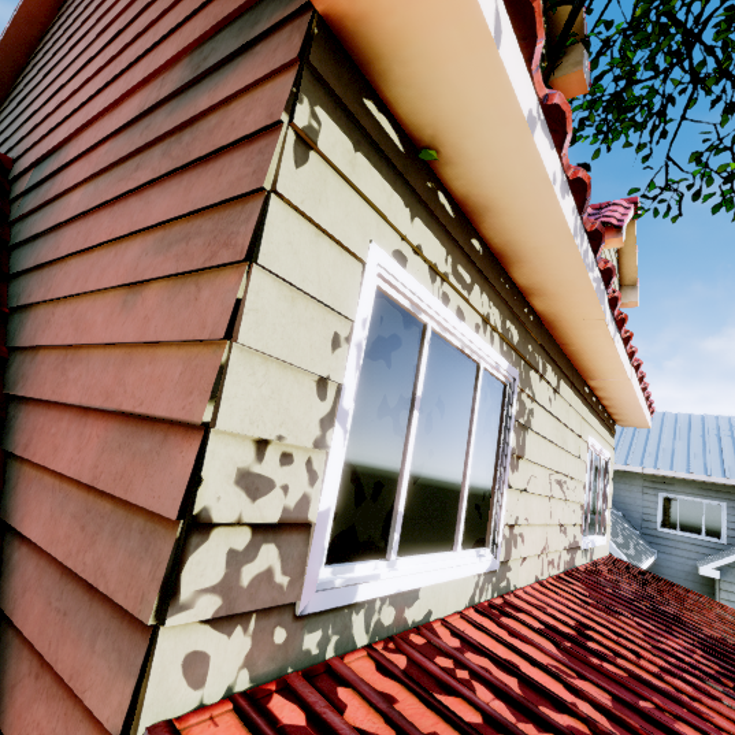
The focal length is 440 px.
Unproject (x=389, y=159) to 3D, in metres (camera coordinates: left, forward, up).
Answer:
(-0.09, 1.87, 0.89)

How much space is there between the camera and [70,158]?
2.76 meters

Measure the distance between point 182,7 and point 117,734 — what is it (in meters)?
3.09

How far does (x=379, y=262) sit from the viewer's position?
5.96 feet

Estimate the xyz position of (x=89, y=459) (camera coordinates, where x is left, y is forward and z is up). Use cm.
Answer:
(96, 151, -32)

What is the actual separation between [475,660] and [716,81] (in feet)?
18.4

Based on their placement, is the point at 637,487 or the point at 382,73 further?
the point at 637,487

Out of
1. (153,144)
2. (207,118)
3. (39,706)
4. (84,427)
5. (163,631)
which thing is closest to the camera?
(163,631)

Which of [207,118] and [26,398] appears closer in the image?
[207,118]

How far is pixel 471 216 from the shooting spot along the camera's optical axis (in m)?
2.52

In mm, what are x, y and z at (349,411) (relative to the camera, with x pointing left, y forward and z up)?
(69, 1694, -169)

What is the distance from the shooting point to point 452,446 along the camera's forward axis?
2548mm

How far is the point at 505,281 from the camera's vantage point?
308 cm

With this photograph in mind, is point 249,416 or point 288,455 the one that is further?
point 288,455

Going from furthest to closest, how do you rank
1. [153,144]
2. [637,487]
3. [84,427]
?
1. [637,487]
2. [153,144]
3. [84,427]

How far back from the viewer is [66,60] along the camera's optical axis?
3.73 meters

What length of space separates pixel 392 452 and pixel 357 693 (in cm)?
90

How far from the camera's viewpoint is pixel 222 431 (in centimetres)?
124

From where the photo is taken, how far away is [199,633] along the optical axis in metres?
1.19

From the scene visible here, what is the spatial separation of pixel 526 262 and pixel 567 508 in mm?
3089

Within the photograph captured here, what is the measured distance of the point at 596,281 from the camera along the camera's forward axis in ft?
10.3

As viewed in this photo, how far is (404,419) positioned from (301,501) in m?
0.78

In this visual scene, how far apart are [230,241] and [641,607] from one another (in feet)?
16.4
